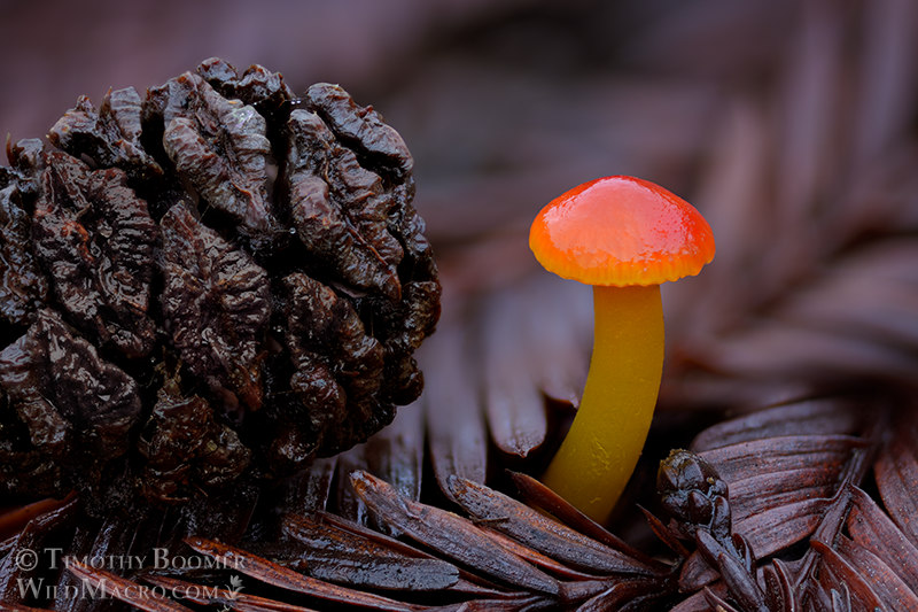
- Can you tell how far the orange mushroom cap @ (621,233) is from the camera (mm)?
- The depth is 37 mm.
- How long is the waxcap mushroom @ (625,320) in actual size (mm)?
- About 14 mm.
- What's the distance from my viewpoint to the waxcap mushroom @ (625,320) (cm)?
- It's about 4.1 cm away.
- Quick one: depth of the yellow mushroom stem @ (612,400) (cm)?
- Looks like 4.2 cm.
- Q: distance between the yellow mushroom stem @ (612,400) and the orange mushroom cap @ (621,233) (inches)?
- Estimated: 0.3 in.
